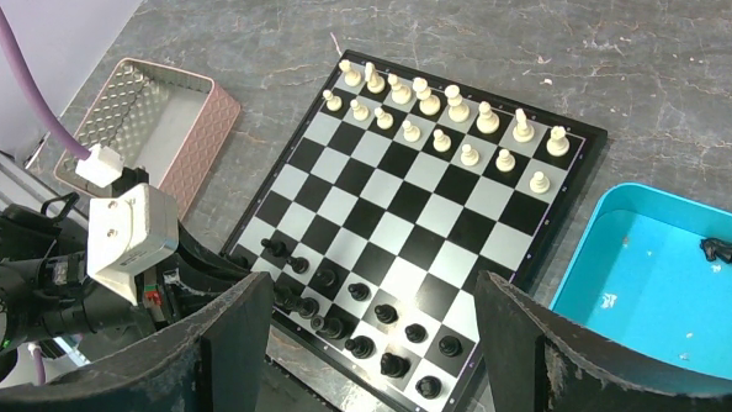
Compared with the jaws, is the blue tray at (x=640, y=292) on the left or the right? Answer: right
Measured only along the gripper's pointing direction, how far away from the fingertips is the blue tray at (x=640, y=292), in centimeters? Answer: 10.7
